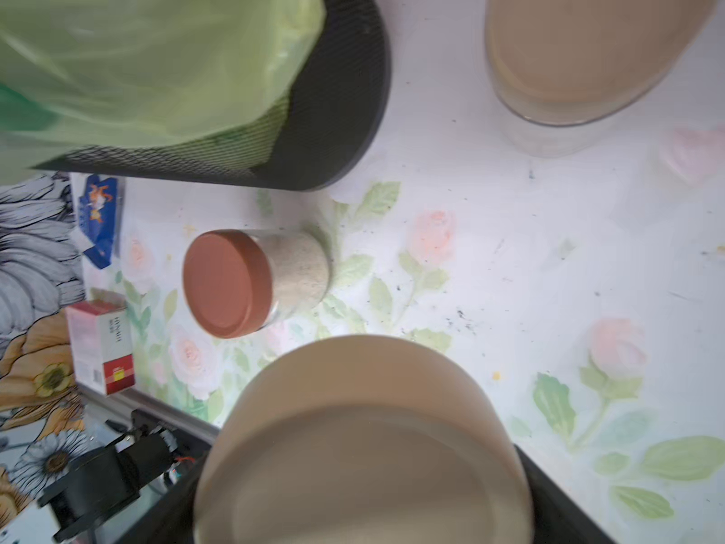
camera distance difference the spot at pixel [61, 272] vs the spot at pixel [167, 131]	46.7 cm
distance camera to the red-and-white carton located at [99, 344]	47.8 cm
sensor-to-spot at pixel [48, 392] distance	56.8 cm
the spot at pixel [86, 468] z-depth	38.3 cm
closer: the spot at pixel [86, 478] or the spot at pixel [299, 189]	the spot at pixel [299, 189]
